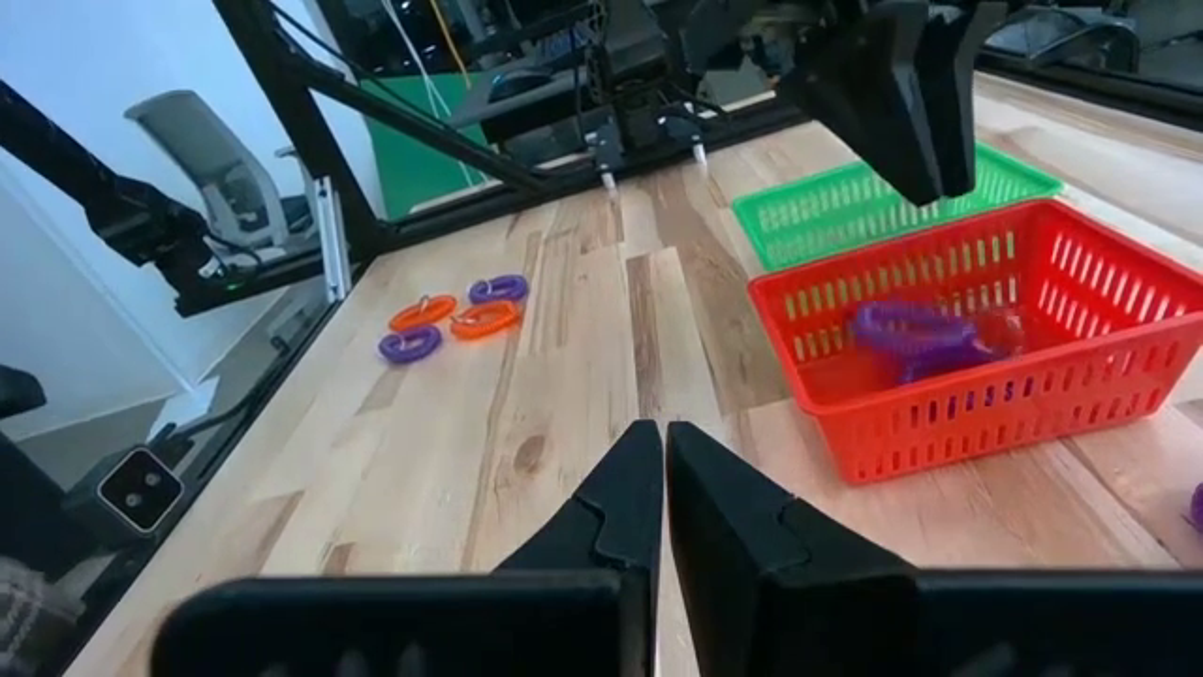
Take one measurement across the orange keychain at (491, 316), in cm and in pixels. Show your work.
Real span: about 5.7 cm
Opposite edges: (452, 330), (517, 308)
Span in pixels = sqrt((517 - 452)^2 + (330 - 308)^2) = 69 px
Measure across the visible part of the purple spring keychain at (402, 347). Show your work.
Real span: about 5.5 cm
Opposite edges: (381, 353), (441, 337)
Span in pixels = sqrt((441 - 381)^2 + (353 - 337)^2) = 62 px
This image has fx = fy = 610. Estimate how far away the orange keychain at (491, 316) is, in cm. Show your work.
Depth = focal length * real span / span in pixels = 610 * 5.7 / 69 = 50.4 cm
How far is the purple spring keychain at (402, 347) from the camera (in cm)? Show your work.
Depth = focal length * real span / span in pixels = 610 * 5.5 / 62 = 54.1 cm
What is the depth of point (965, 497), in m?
0.246
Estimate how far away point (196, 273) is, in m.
0.801
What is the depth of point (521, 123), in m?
1.044
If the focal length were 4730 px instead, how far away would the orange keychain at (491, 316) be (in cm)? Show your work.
Depth = focal length * real span / span in pixels = 4730 * 5.7 / 69 = 390.7 cm
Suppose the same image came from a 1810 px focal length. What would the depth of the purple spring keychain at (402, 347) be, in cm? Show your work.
Depth = focal length * real span / span in pixels = 1810 * 5.5 / 62 = 160.6 cm
